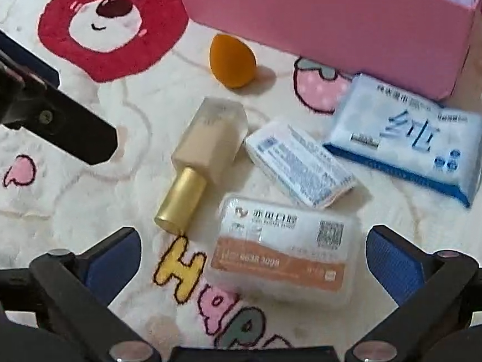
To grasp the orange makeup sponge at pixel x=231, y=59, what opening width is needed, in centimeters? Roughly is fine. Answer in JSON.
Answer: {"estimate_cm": 4}
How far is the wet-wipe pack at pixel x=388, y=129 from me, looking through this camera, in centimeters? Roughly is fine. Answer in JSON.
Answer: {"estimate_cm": 31}
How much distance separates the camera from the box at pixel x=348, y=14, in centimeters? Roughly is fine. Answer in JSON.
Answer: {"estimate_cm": 31}
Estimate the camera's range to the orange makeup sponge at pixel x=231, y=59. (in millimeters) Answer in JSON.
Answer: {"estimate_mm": 351}
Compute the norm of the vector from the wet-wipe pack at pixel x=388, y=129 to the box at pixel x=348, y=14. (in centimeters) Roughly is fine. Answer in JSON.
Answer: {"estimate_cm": 9}
